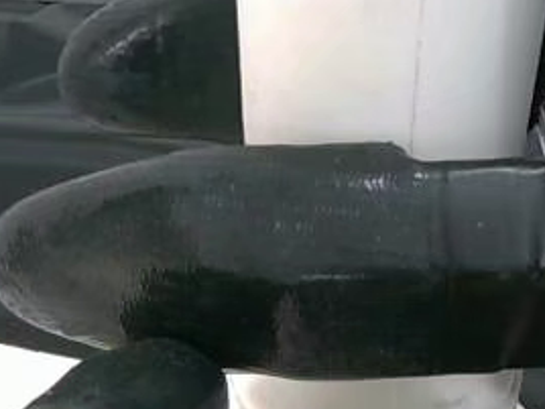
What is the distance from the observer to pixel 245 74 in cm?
9.5

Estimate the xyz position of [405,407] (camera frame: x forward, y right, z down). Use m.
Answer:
(0.101, 0.017, 0.026)

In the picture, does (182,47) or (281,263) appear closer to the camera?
(281,263)

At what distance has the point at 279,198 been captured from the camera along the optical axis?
8.0 centimetres

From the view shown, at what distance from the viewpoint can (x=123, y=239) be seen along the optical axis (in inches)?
3.34

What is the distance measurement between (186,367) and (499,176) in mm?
37

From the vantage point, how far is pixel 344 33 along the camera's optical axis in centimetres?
8.3

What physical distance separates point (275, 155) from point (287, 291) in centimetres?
1.4

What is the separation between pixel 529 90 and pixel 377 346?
0.114ft

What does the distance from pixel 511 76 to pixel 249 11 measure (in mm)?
28

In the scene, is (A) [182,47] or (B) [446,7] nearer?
(B) [446,7]

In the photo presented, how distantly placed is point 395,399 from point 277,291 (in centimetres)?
3.1

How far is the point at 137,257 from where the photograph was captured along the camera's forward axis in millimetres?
84

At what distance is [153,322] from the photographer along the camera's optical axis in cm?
8.6

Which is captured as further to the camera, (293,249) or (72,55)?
(72,55)

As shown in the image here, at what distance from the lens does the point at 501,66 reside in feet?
0.279

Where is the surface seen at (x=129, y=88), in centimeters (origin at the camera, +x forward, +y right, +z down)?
(13.0, -2.1, -1.7)

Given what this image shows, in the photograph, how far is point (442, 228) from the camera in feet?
0.248

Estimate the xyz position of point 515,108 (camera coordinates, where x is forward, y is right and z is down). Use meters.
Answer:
(0.089, 0.026, -0.010)

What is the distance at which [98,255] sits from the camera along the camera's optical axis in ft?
0.283

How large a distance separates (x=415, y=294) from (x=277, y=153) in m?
0.020
